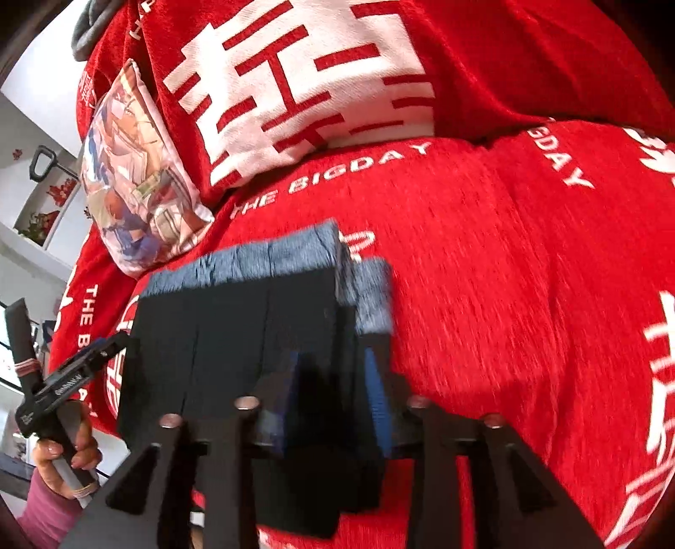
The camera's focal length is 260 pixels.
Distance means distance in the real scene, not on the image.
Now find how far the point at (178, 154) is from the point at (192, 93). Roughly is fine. 11cm
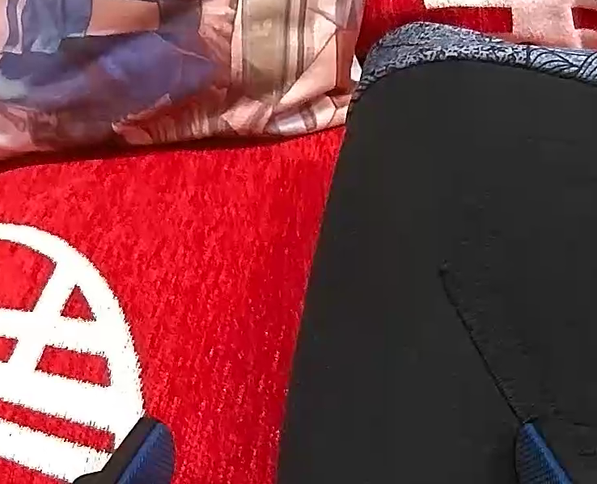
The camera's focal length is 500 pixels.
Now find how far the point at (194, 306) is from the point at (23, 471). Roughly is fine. 10cm
